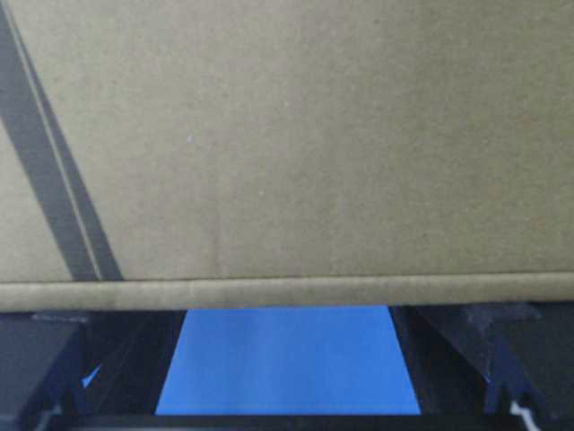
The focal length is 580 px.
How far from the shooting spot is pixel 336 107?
0.08 meters

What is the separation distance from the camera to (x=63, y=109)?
8.1 cm

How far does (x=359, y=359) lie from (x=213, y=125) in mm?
262

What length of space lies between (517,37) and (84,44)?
0.06 meters

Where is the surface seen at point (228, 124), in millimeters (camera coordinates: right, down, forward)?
(-8, -14, 82)

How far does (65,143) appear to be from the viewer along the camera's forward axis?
0.273ft

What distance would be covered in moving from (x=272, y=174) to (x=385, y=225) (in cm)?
1.9

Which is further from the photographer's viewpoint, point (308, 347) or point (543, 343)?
point (308, 347)

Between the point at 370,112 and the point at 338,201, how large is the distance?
1.4 cm

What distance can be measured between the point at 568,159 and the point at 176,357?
10.64 inches

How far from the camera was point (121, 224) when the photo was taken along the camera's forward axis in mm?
89

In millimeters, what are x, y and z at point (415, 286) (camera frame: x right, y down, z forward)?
(21, 10, 93)

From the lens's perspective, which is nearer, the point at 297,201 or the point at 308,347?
the point at 297,201

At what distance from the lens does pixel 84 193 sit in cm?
8.7

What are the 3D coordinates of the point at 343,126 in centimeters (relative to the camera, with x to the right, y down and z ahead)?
(0.8, -1.4, 8.2)

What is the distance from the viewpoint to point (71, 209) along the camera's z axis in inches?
3.48

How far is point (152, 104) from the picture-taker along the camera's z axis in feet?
0.26

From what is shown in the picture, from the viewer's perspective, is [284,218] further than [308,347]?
No

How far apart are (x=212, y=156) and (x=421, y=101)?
0.099 ft

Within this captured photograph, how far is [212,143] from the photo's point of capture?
8.3cm

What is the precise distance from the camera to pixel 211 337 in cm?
31.8
